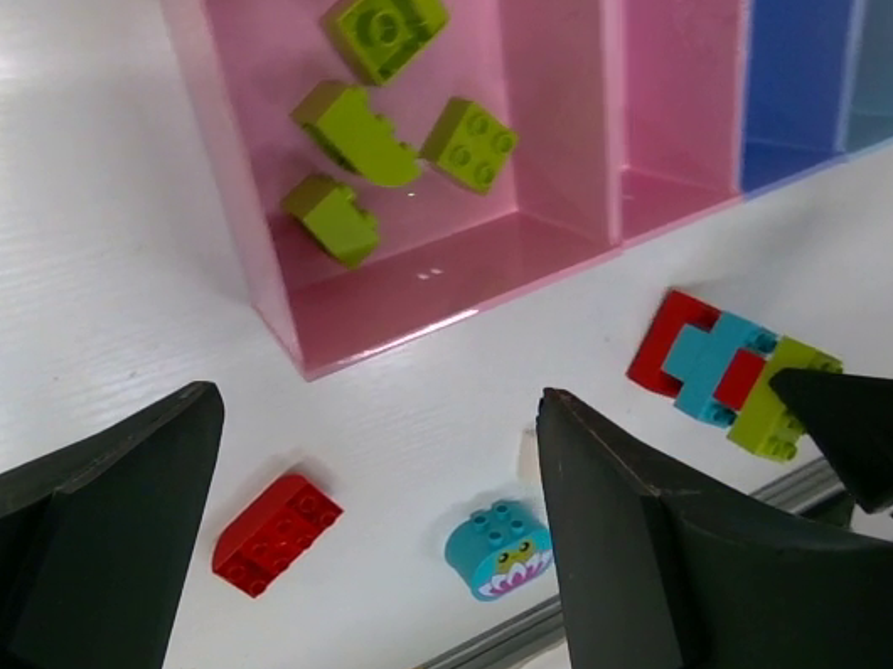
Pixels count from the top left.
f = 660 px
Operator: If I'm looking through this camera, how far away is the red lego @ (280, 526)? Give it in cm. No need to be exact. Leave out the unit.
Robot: 33
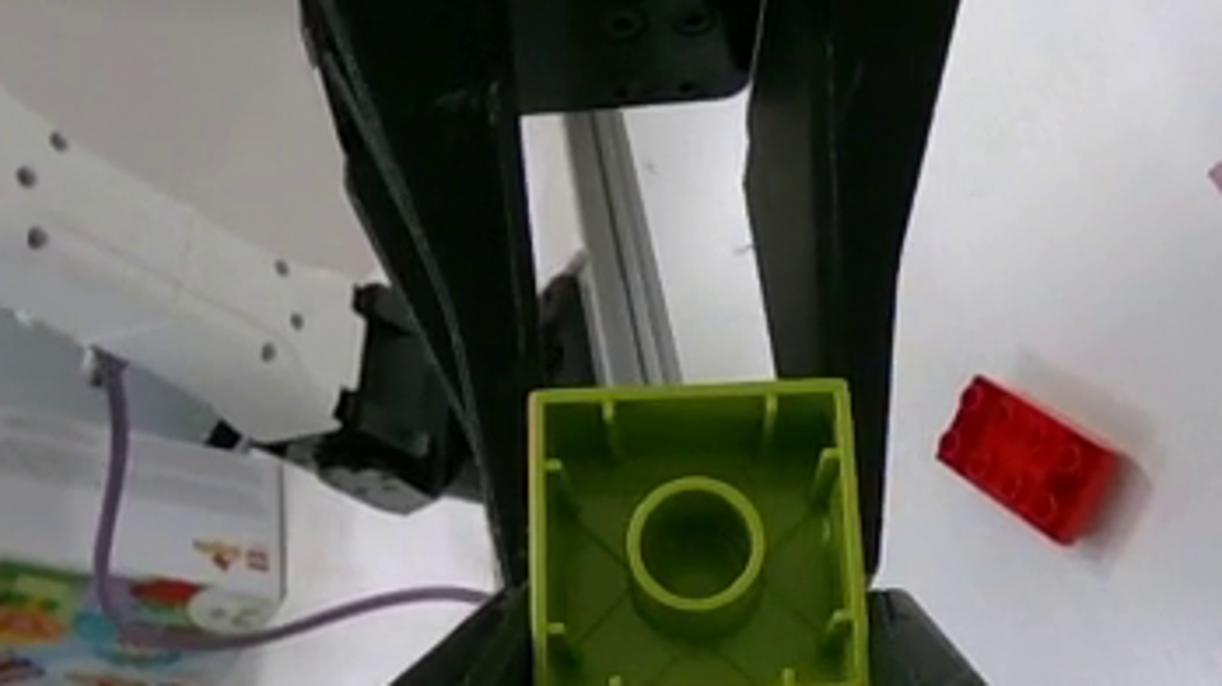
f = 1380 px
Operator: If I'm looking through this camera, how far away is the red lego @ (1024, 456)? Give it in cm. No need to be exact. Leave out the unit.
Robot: 42
